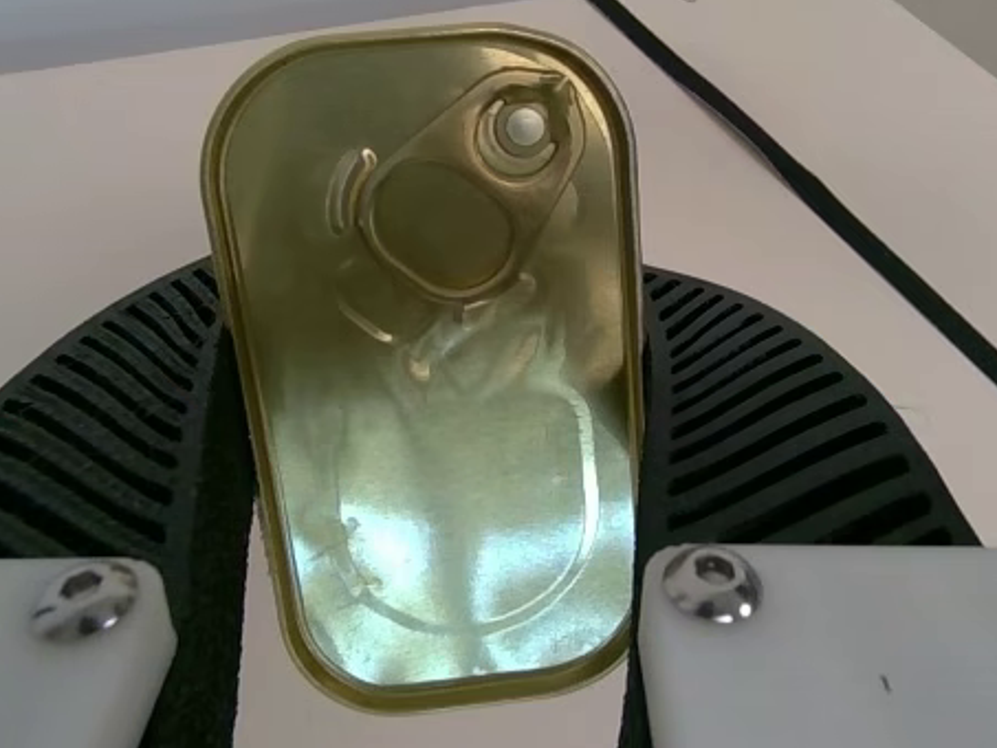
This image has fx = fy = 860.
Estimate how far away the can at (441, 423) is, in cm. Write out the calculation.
Real size ≈ 8.6 cm
Endpoints: (405, 32), (468, 702)
Apparent size = √((468 − 405)² + (702 − 32)²) = 673 px
Depth = focal length × real size ÷ apparent size = 860 × 8.6 ÷ 673 = 11.0 cm
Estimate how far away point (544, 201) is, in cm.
10.7
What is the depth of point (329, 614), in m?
0.110
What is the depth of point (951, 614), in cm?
6.5
